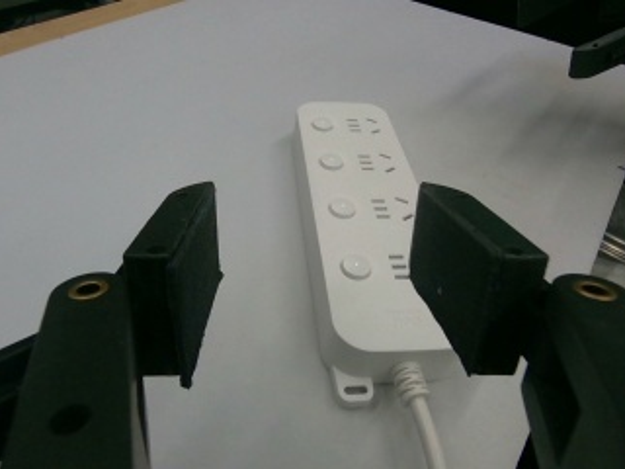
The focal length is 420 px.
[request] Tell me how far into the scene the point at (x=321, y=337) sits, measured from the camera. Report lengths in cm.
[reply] 20.5 centimetres
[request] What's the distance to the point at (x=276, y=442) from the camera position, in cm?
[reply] 17.8 centimetres
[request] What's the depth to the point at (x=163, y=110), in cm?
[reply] 34.9 centimetres
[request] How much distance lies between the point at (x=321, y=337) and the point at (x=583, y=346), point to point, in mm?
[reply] 149 millimetres
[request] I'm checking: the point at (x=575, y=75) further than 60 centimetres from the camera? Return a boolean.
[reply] false
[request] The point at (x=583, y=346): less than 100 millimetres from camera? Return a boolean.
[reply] true
